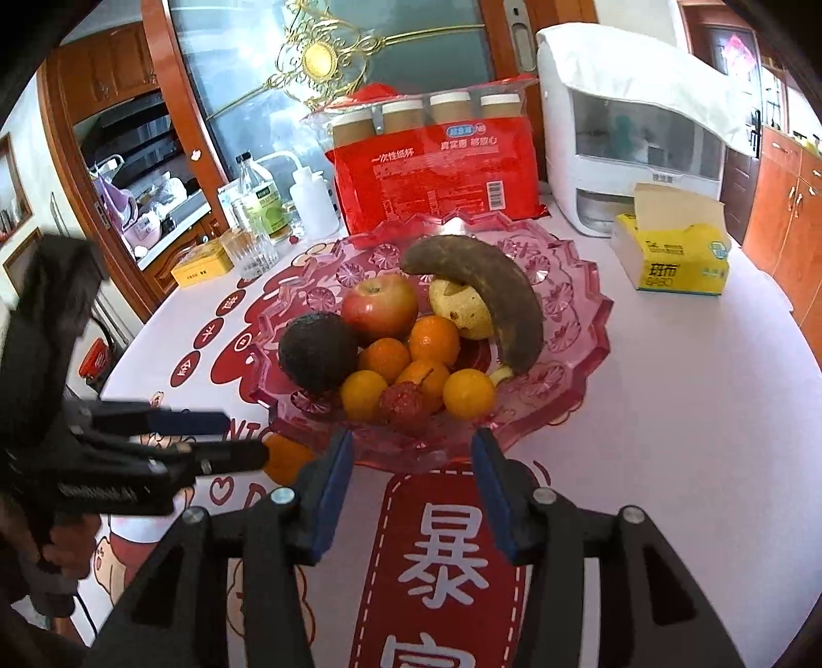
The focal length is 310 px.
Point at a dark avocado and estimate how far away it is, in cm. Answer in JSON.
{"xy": [318, 346], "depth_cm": 19.0}
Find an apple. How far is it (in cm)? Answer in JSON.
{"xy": [380, 307], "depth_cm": 24.5}
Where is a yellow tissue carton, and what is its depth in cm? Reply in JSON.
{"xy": [660, 242], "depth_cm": 23.6}
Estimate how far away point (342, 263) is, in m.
0.31
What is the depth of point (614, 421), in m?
0.19
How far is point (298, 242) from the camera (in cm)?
52.4
